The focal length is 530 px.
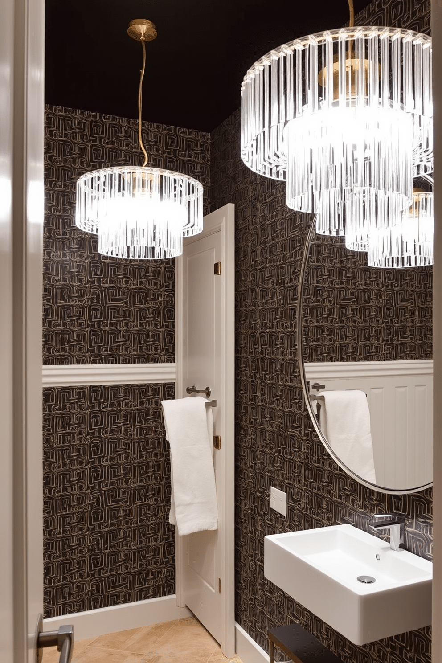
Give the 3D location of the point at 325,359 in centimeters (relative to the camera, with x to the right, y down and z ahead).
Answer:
(41, 11, 207)

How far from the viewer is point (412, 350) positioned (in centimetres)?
169

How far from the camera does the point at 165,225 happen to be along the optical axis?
6.65ft

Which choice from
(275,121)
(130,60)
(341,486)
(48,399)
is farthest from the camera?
(48,399)

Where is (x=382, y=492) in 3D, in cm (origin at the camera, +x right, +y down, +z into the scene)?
(55, 55, 181)

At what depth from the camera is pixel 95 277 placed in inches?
116

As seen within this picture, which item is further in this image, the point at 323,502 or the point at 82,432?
the point at 82,432

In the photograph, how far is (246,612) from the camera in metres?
2.71

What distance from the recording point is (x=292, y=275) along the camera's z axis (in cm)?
235

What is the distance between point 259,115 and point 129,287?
1940 mm

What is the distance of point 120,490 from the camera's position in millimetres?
3006

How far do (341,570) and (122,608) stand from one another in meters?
1.67

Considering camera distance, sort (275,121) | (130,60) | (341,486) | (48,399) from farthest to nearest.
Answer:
(48,399) → (130,60) → (341,486) → (275,121)

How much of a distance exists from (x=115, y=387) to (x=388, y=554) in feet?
5.69

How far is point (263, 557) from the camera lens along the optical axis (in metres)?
2.41

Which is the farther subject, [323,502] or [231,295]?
[231,295]

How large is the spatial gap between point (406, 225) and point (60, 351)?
1939mm

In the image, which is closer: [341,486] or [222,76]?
[341,486]

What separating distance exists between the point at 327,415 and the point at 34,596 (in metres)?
1.48

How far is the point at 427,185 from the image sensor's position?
1.61 m

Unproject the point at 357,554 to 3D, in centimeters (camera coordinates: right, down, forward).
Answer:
(48, 79, 189)

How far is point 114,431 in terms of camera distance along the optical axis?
118 inches

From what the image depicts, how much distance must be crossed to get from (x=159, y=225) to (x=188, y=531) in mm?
1645
